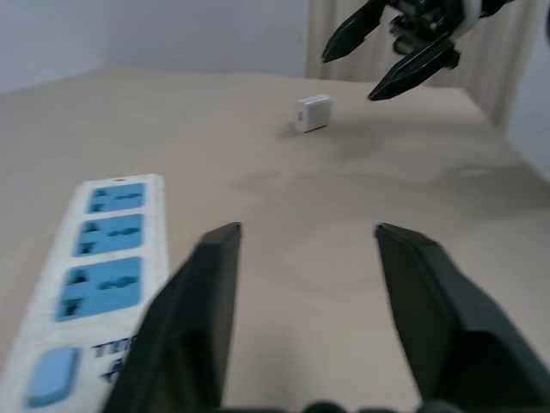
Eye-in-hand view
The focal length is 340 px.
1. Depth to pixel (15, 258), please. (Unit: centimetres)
21.9
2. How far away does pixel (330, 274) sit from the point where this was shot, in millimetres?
211
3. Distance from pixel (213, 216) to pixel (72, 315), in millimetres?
129
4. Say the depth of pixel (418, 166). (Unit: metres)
0.342
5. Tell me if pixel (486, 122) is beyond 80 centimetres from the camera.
no
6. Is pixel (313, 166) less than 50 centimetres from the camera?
yes
